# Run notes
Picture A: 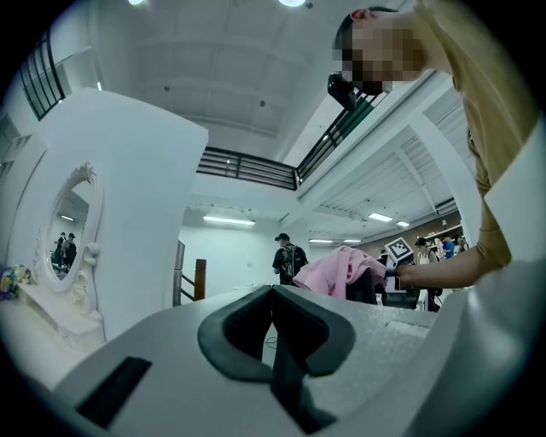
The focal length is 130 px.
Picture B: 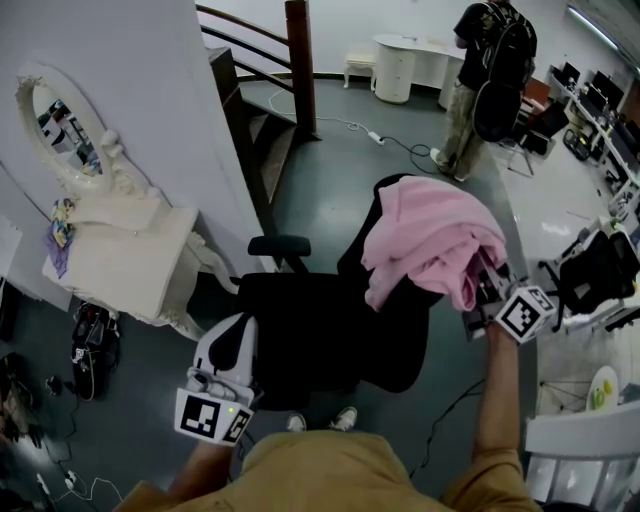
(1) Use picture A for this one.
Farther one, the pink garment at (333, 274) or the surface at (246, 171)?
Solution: the surface at (246, 171)
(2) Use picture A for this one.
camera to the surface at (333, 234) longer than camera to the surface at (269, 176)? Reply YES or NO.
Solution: YES
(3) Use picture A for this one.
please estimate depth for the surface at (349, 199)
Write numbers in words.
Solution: two hundred ninety-four centimetres
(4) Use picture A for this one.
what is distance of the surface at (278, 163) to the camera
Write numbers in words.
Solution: three hundred thirty-eight centimetres
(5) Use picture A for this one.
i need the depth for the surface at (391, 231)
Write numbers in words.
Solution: four hundred seventy-nine centimetres
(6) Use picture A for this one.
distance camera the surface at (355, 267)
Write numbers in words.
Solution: thirty centimetres
